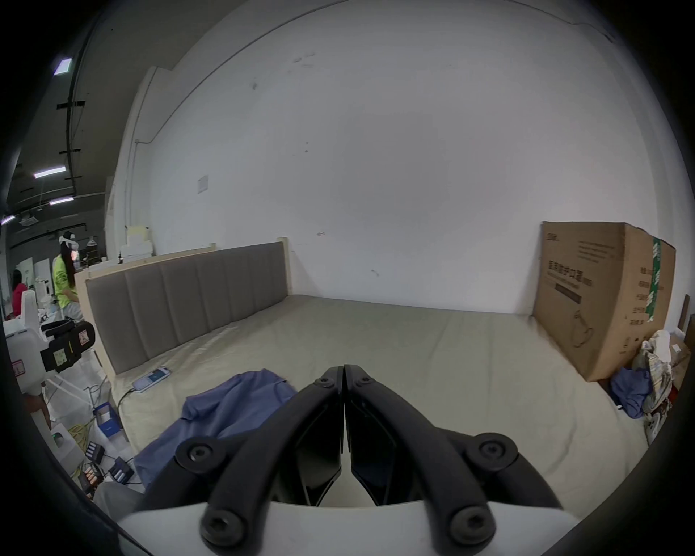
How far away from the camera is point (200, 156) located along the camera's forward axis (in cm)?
155.2

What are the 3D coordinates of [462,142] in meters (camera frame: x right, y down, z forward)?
(0.590, -0.697, 0.797)

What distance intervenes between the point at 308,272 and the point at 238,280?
48.0 centimetres

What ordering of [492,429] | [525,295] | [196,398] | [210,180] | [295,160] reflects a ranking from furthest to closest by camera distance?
[210,180] > [295,160] > [525,295] > [196,398] > [492,429]

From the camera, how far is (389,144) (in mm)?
947

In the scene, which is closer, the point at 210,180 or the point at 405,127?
the point at 405,127

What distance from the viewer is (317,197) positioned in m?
1.179

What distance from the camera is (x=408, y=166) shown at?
94.3 centimetres

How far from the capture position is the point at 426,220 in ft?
3.212

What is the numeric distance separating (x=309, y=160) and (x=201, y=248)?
4.528 ft

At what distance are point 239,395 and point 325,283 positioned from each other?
3.009 ft

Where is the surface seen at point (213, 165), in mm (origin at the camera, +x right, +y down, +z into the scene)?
(-1267, -1067, 1489)

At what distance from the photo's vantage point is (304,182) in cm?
119.3

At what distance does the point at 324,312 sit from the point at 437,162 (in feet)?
3.182

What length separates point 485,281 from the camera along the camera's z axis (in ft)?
3.015

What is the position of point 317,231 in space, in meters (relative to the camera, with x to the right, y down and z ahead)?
(-0.182, -0.289, 1.231)

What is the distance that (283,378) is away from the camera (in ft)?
1.762

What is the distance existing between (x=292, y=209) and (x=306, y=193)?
0.145 meters

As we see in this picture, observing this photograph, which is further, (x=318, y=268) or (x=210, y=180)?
(x=210, y=180)

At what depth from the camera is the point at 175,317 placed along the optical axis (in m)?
0.637

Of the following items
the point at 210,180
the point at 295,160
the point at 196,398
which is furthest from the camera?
the point at 210,180

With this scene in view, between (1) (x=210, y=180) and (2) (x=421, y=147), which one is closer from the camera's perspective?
(2) (x=421, y=147)

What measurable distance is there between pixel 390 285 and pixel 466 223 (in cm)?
52.7
